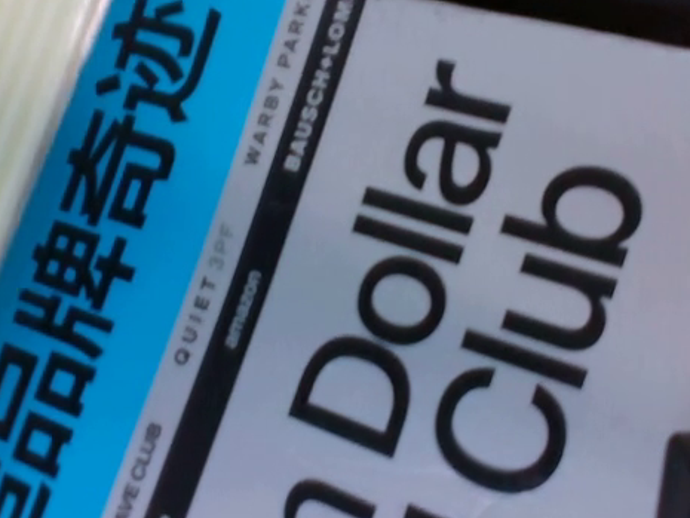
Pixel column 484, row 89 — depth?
Estimated at 0.169 m.

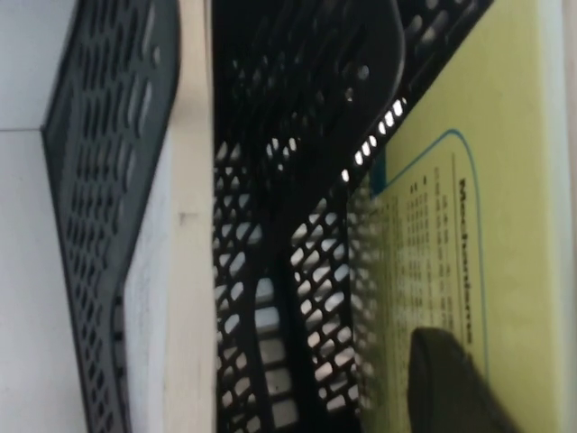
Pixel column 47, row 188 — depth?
Estimated at 0.413 m.

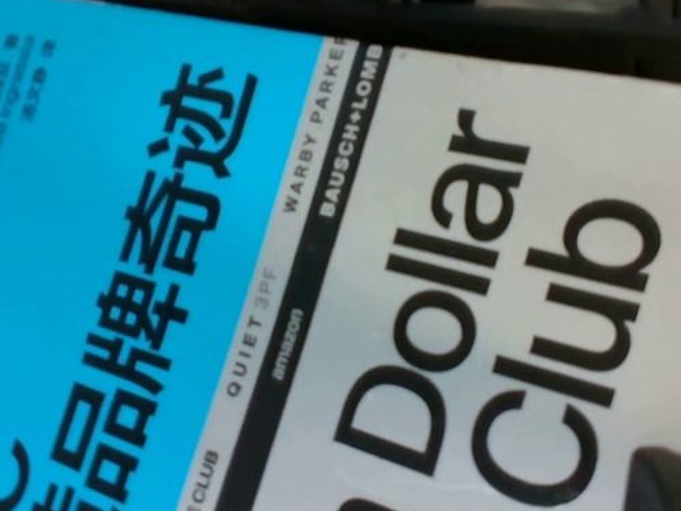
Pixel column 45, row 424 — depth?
Estimated at 0.200 m.

